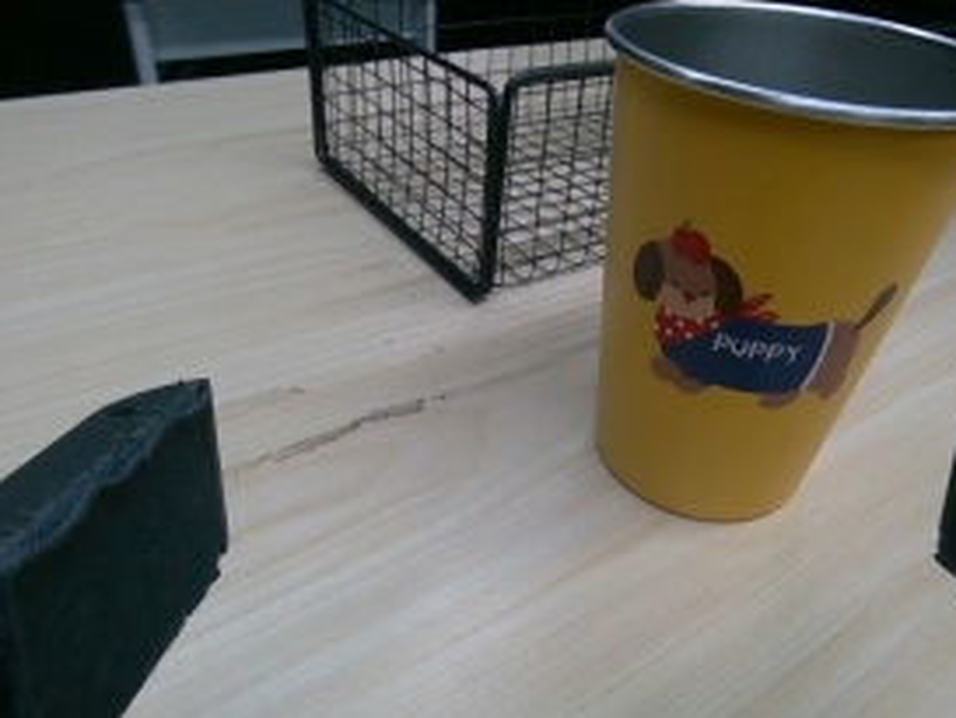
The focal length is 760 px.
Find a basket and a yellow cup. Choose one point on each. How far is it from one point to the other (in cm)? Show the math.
Basket: pixel (460, 75), depth ~ 24.1 cm
Yellow cup: pixel (810, 120), depth ~ 12.7 cm
Gap across the image ~ 8.4 cm
Depth gap = 24.1 - 12.7 = 11.4 cm
Total distance = sqrt(gap across the image**2 + depth gap**2) = sqrt(8.4**2 + 11.4**2) = 14.2 cm
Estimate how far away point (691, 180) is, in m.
0.14
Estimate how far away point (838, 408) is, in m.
0.18
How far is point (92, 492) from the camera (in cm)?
6.4
